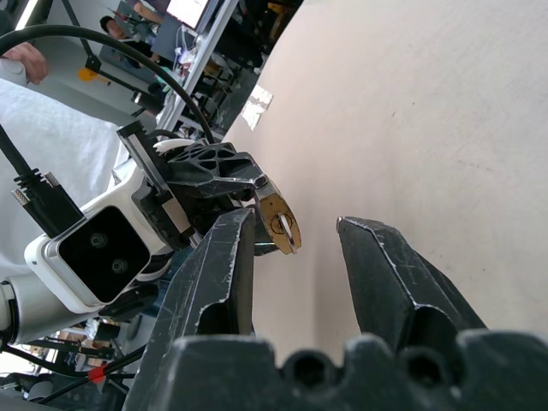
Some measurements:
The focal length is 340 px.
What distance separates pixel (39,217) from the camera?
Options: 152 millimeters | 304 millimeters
152 millimeters
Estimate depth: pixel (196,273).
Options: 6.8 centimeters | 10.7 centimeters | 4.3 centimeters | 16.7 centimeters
6.8 centimeters
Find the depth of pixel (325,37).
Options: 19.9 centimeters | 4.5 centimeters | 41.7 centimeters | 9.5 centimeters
41.7 centimeters
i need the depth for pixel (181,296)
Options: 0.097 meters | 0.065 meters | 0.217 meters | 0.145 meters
0.065 meters
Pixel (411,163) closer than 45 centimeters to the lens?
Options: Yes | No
Yes
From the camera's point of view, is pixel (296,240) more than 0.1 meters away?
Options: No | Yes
Yes
